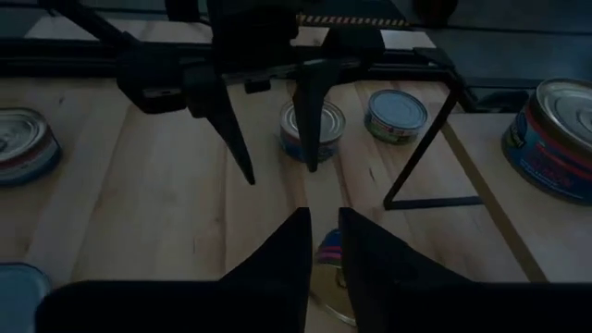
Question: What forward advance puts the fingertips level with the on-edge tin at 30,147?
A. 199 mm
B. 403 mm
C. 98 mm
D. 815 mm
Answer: A. 199 mm

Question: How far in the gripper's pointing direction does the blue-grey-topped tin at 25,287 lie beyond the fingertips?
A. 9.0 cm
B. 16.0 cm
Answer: A. 9.0 cm

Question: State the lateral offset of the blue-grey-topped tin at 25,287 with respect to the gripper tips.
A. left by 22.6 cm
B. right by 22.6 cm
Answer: A. left by 22.6 cm

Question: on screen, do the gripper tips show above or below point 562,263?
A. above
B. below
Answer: A. above

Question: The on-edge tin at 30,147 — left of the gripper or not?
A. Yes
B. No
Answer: A. Yes

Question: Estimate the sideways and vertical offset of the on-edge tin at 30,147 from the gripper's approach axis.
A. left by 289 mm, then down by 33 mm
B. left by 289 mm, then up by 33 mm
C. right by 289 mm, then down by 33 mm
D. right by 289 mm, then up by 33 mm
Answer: A. left by 289 mm, then down by 33 mm

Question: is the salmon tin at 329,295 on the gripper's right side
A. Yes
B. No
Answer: A. Yes

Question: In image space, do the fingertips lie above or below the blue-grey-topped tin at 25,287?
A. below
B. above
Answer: B. above

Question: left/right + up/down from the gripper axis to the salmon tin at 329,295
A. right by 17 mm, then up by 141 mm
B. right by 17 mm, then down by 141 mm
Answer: B. right by 17 mm, then down by 141 mm

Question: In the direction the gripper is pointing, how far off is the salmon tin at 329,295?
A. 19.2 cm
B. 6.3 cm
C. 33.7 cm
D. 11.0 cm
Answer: D. 11.0 cm

